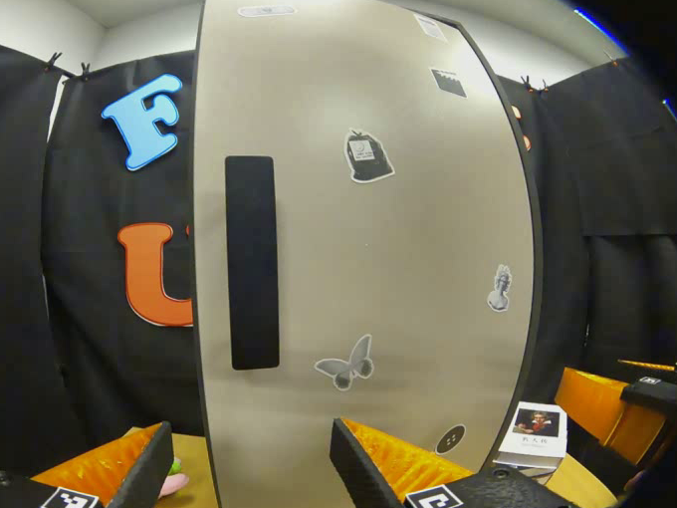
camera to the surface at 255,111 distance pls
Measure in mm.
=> 187 millimetres
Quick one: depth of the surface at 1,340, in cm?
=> 38.9 centimetres
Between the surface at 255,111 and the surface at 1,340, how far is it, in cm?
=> 79.7 centimetres
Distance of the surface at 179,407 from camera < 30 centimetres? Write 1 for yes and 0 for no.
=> 0
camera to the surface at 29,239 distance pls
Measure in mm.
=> 510 millimetres
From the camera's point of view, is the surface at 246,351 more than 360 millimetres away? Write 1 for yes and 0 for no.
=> 0
